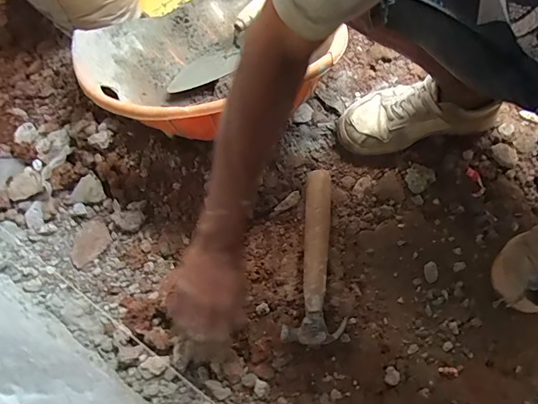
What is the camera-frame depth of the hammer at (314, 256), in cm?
62.0
